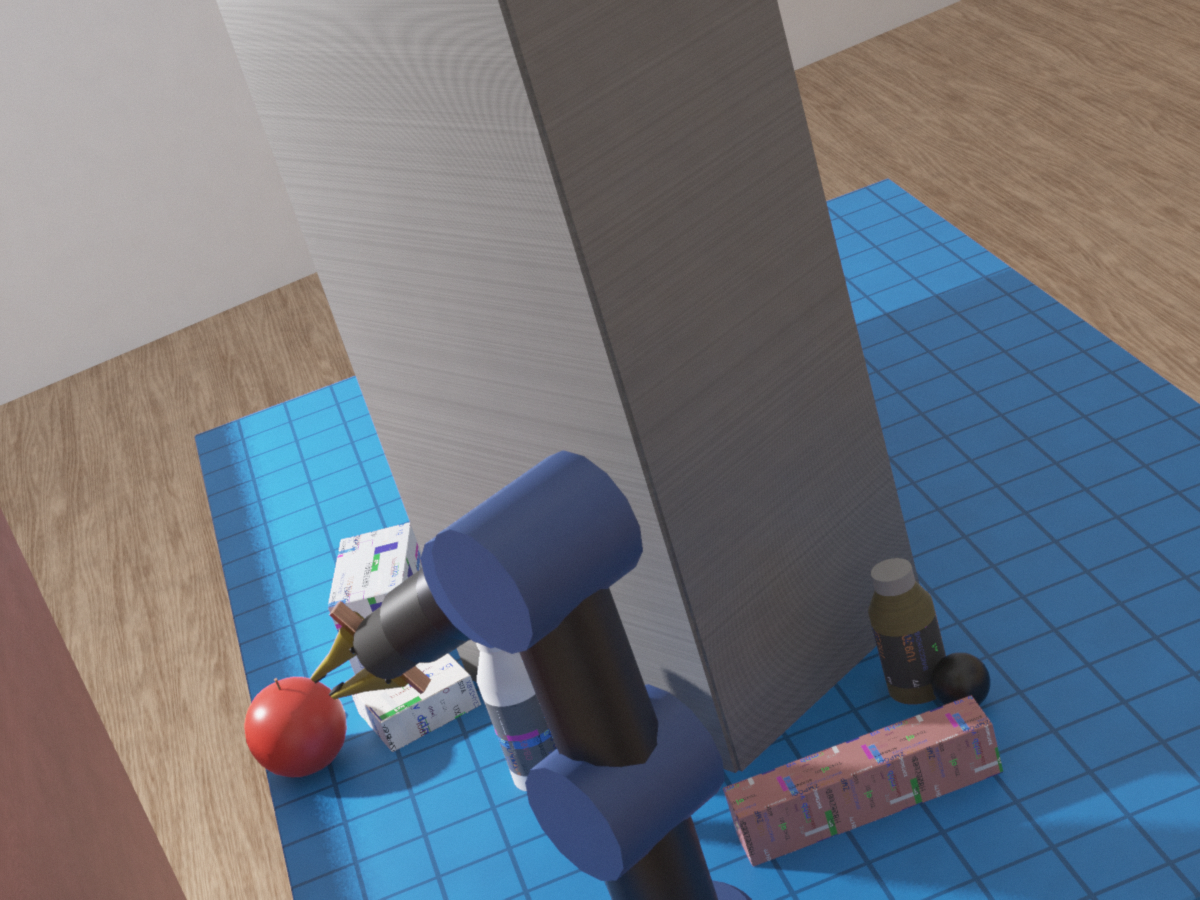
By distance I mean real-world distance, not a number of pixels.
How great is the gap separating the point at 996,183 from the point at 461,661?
287.6cm

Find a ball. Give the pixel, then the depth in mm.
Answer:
(960, 678), 1500 mm

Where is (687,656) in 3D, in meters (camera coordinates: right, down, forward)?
(0.063, 0.148, 1.498)

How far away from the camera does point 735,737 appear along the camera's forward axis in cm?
152.4

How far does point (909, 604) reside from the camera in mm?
1514

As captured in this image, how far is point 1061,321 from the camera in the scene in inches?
79.25

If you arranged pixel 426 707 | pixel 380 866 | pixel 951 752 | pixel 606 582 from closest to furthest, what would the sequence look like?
1. pixel 606 582
2. pixel 951 752
3. pixel 380 866
4. pixel 426 707

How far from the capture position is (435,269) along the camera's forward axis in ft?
4.801

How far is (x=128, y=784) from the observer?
2490 millimetres

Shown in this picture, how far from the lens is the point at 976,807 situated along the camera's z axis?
4.684 ft

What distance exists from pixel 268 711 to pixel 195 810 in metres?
1.582

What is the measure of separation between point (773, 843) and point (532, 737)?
0.718 feet

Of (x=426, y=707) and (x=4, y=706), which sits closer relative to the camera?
(x=426, y=707)

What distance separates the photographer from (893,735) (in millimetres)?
1450

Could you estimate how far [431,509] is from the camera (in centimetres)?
164.2

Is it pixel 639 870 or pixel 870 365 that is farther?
pixel 870 365

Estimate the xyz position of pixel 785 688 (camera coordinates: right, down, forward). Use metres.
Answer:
(0.138, 0.178, 1.556)
